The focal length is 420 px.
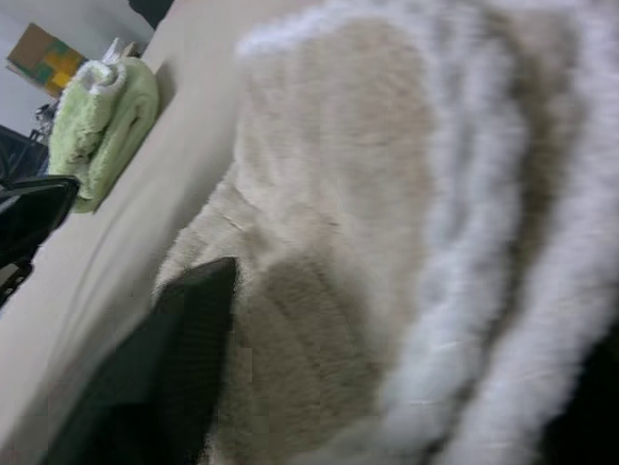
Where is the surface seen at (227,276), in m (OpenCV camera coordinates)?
(-0.017, 0.009, 0.085)

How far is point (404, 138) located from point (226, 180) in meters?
0.09

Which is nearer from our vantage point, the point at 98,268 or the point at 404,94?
the point at 404,94

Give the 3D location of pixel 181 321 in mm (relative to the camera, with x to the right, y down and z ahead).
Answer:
(-22, 15, 72)

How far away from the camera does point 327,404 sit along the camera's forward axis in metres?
0.08

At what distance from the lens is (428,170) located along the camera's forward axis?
6.8 centimetres

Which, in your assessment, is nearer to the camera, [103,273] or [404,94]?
[404,94]

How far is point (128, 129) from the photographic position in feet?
1.35

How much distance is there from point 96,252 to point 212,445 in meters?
0.34

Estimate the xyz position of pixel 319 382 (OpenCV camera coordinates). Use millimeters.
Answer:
(2, 30, 83)

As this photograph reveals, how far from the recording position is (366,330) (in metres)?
0.08

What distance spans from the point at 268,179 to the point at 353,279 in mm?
49

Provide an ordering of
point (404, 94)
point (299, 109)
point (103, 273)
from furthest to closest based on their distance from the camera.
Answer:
point (103, 273), point (299, 109), point (404, 94)

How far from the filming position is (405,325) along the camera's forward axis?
0.07 metres

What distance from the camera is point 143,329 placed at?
0.07 meters

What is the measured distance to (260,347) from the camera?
0.09m

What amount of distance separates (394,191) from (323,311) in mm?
31

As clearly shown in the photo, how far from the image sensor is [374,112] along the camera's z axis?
0.255 ft

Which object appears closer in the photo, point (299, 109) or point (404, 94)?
point (404, 94)

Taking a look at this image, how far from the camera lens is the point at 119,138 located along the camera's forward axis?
16.07 inches

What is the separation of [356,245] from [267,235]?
0.113 ft

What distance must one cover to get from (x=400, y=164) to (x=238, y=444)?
0.06 metres

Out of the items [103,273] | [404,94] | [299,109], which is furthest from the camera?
[103,273]
